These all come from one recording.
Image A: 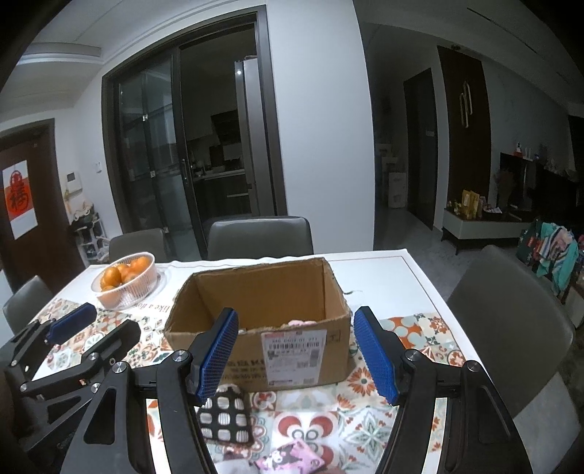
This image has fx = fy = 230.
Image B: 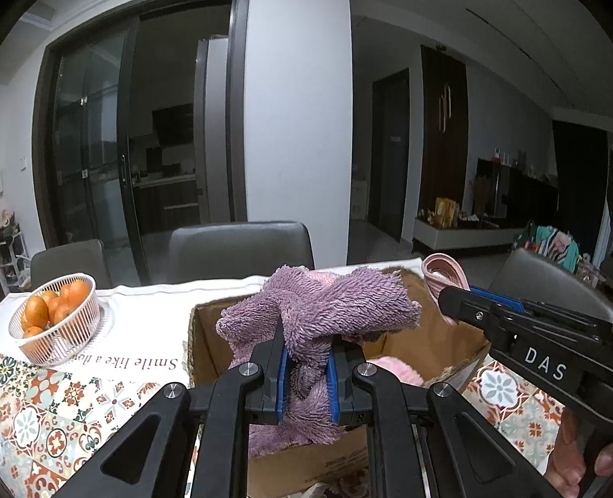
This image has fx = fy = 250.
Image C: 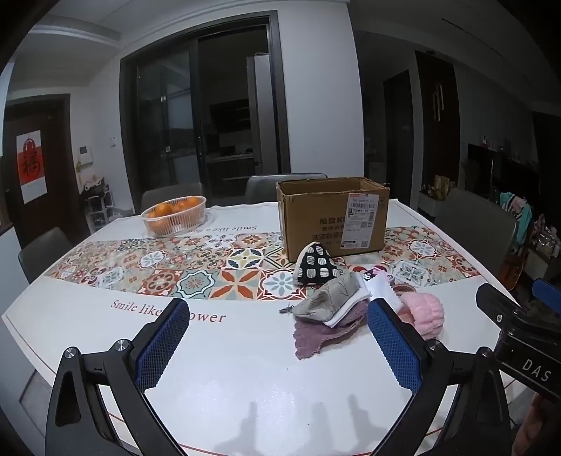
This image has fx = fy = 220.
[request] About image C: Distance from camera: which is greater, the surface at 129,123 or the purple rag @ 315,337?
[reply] The surface at 129,123.
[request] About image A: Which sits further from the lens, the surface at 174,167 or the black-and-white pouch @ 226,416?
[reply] The surface at 174,167.
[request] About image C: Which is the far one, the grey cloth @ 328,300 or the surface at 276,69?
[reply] The surface at 276,69.
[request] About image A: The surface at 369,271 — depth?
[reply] Approx. 22.8 inches.
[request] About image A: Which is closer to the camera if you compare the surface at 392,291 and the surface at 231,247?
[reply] The surface at 392,291.
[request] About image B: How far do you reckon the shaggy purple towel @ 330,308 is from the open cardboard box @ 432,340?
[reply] Approx. 8.1 inches.
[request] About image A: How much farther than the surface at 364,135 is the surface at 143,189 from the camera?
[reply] Approx. 14.2 inches.
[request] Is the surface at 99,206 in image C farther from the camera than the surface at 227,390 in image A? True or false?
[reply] True.
